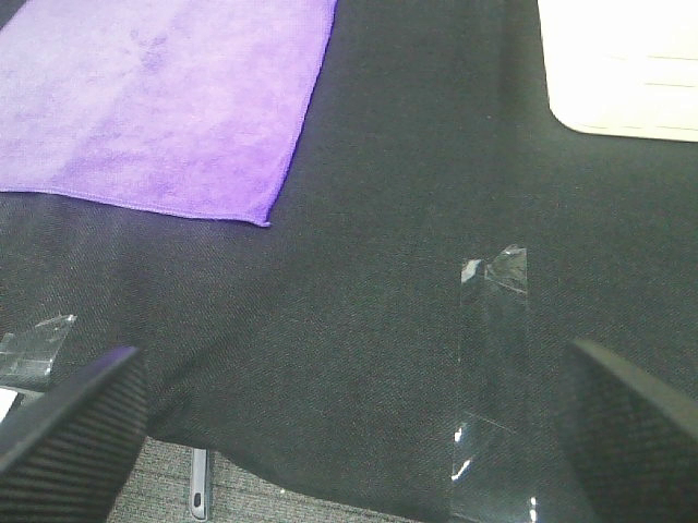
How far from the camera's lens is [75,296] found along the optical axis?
368mm

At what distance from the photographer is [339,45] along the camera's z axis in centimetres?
50.9

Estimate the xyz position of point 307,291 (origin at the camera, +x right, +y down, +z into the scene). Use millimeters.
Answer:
(-29, 33, 369)

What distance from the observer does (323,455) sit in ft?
1.021

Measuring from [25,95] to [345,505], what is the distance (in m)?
0.420

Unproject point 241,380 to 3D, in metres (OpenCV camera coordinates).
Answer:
(-0.066, 0.085, 0.335)

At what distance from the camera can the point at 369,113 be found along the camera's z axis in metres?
0.460

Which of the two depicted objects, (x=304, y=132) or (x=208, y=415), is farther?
(x=304, y=132)

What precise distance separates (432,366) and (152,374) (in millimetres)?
173

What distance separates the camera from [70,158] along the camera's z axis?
1.424 ft

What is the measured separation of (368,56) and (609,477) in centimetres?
45.4

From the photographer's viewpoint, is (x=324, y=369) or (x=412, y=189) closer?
(x=324, y=369)

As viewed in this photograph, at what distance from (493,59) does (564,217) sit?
17.8cm

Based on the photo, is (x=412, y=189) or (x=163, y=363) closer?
(x=163, y=363)

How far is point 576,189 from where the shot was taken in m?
0.415

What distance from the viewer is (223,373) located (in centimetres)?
33.8

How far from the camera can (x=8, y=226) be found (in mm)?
401

